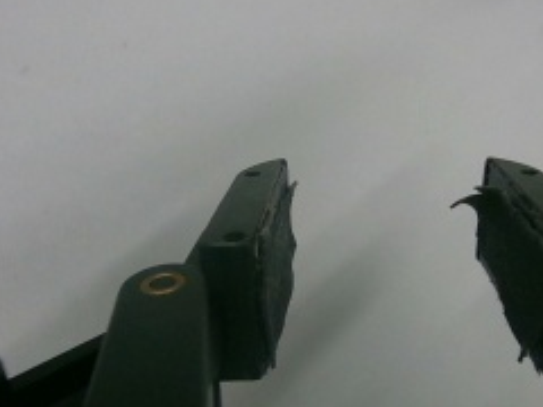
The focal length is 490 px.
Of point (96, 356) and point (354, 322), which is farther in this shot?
point (354, 322)

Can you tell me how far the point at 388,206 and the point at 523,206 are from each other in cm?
6.9

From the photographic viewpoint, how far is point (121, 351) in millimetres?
65

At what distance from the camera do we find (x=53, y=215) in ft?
0.479

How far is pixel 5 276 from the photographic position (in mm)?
139

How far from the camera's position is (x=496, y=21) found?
0.598ft

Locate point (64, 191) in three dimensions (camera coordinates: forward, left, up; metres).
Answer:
(0.149, 0.057, 0.003)

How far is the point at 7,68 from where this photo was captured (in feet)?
0.536

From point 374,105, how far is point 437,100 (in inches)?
0.93

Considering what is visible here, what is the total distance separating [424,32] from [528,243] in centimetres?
12.2

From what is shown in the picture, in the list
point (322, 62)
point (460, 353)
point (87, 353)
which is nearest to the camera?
point (87, 353)

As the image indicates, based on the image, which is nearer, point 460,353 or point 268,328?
point 268,328

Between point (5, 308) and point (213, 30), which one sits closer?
point (5, 308)

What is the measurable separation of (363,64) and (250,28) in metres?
0.041

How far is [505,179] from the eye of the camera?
92 mm

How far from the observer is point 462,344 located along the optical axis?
0.136 metres

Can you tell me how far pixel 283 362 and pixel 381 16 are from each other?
0.128 m

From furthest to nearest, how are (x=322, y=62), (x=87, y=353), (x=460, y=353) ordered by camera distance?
(x=322, y=62)
(x=460, y=353)
(x=87, y=353)

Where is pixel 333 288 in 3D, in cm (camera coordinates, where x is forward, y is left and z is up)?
(14.1, -1.8, -2.5)

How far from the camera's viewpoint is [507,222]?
0.088 meters

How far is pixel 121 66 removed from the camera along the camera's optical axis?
166mm

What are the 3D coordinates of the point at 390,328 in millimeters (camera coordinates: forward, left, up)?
(137, -34, -36)

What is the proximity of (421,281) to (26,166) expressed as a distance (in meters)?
0.119
